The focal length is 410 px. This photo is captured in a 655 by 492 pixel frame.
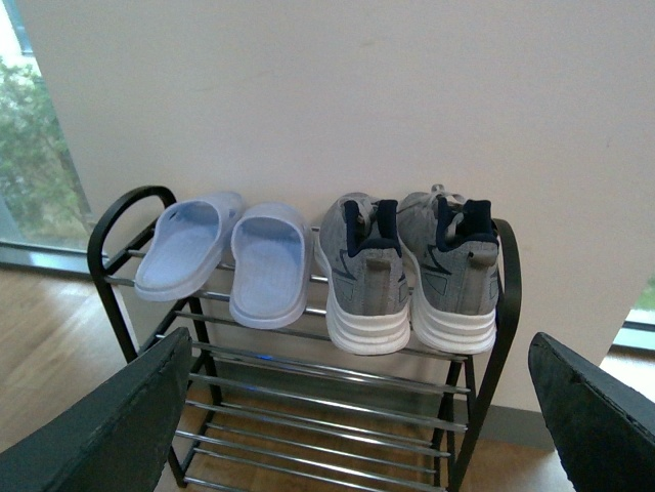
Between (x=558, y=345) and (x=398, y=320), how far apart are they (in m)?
0.306

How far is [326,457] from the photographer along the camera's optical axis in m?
0.795

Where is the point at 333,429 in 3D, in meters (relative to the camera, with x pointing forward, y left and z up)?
(0.820, -0.011, -0.361)

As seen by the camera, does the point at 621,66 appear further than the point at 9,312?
No

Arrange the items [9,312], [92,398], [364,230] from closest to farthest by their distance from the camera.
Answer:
[92,398] < [364,230] < [9,312]

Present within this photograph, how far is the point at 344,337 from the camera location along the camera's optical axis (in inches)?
15.87

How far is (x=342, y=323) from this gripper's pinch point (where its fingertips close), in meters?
0.307

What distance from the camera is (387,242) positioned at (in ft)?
1.202

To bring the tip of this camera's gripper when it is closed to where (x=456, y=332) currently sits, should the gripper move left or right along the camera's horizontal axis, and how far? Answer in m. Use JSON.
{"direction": "right", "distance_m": 0.110}

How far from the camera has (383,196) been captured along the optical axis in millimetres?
547

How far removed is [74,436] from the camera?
64 mm

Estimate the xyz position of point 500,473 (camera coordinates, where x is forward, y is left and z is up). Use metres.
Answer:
(0.762, -0.326, -0.419)

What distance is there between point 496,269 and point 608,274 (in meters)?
0.309

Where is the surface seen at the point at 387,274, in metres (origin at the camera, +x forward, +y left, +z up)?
(0.368, -0.054, -0.021)

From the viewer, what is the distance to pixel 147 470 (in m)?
0.080

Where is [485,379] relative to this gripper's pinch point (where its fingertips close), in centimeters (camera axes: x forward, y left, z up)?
(28.7, -14.3, -10.1)

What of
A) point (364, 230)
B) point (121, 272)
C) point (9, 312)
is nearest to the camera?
point (364, 230)

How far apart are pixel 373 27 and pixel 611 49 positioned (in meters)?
0.254

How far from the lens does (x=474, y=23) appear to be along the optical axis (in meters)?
0.434

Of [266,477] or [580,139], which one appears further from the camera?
[266,477]

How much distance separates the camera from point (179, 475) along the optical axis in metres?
0.774

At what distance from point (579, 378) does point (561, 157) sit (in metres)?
0.487

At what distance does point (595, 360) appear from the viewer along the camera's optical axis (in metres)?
0.630

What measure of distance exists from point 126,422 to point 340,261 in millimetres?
322

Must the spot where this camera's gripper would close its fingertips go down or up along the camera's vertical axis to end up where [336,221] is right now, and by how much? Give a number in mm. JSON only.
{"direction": "up", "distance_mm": 52}

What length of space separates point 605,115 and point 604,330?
321 millimetres

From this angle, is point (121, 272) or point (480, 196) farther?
point (121, 272)
